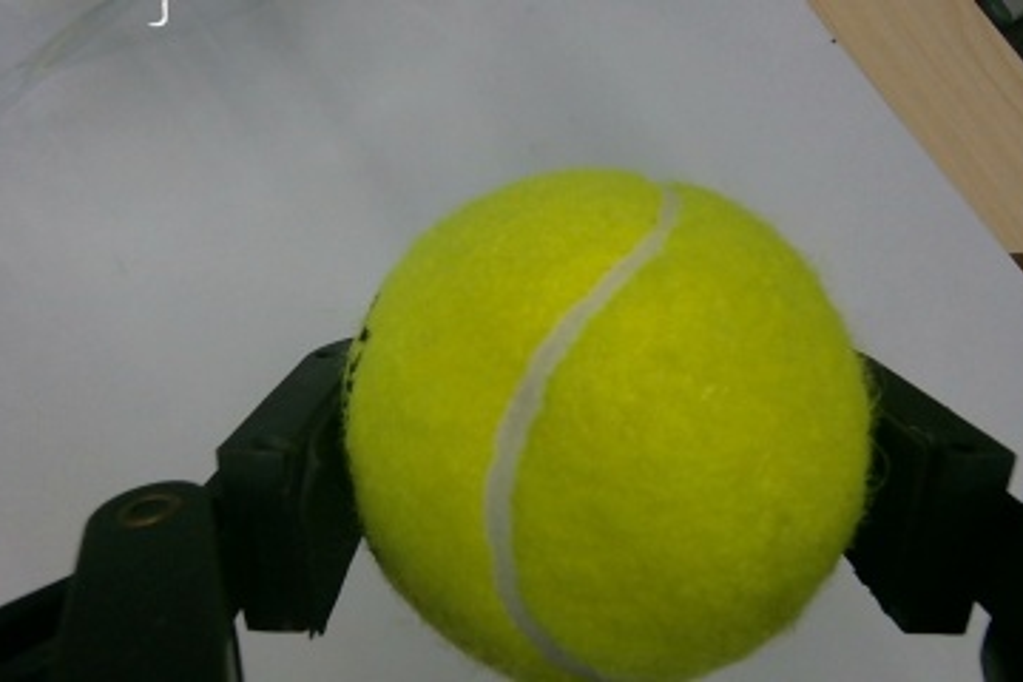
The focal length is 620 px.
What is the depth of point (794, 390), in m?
0.062
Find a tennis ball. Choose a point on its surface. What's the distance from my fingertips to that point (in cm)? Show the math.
Where the fingertips would meet: pixel (579, 376), depth ~ 11.2 cm
Tennis ball: pixel (609, 407), depth ~ 5.6 cm
Ahead = object depth - fingertip depth = 5.6 - 11.2 = -5.6 cm
Right of the fingertips ~ -0.2 cm
Down from the fingertips ~ 0.0 cm
Total distance = sqrt(ahead**2 + right**2 + down**2) = sqrt((-5.6)**2 + (-0.2)**2 + 0.0**2) = 5.6 cm
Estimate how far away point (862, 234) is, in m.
0.254
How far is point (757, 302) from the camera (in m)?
0.063
